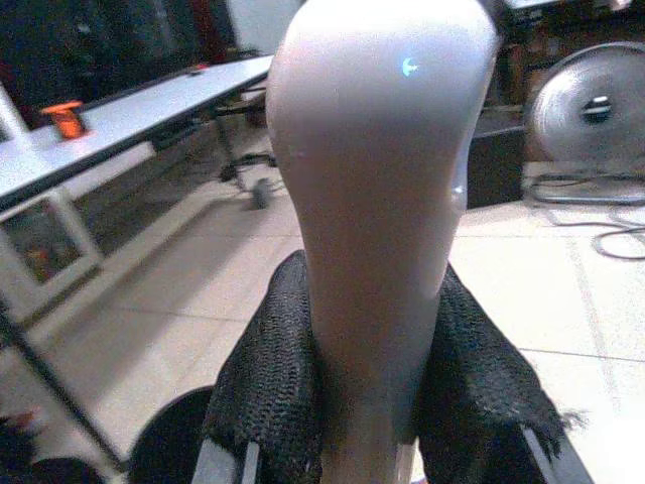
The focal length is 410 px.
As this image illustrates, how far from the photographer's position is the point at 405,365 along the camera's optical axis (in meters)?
0.060

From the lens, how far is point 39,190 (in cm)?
71.7

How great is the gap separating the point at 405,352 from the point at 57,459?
1085 mm

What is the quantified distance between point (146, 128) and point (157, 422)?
1.996 ft

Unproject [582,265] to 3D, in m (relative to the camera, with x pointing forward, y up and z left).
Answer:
(1.150, -0.058, -0.718)

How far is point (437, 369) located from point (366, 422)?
14 millimetres

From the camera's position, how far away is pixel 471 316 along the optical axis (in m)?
0.070

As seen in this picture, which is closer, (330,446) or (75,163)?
(330,446)

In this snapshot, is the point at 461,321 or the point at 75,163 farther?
the point at 75,163

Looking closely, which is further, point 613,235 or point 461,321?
point 613,235

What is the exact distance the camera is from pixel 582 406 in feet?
2.723

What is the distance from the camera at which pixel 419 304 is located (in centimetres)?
5.6

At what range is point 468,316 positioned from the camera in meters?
0.070

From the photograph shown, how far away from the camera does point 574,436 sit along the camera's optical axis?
0.786 meters

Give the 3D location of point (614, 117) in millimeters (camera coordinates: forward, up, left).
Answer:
(1295, 406, -914)

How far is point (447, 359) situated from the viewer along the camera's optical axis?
0.065 meters

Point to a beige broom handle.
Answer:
(379, 201)
